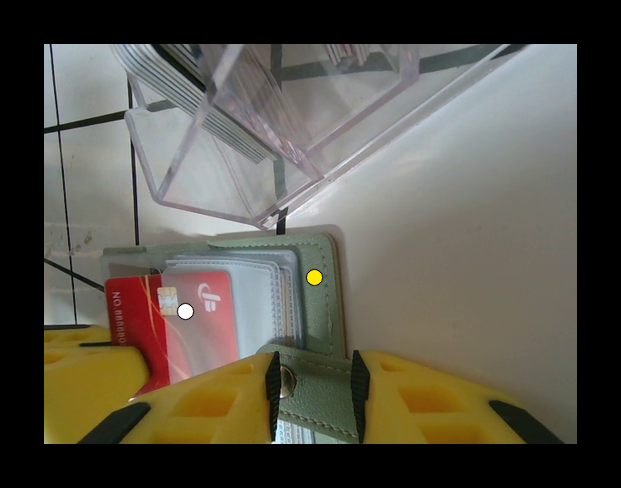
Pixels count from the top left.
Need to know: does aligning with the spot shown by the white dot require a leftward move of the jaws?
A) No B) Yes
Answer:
B
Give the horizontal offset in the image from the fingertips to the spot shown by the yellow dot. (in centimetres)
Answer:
left 0.1 cm
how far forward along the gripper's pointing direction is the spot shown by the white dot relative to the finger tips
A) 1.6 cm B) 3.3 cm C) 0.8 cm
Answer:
B
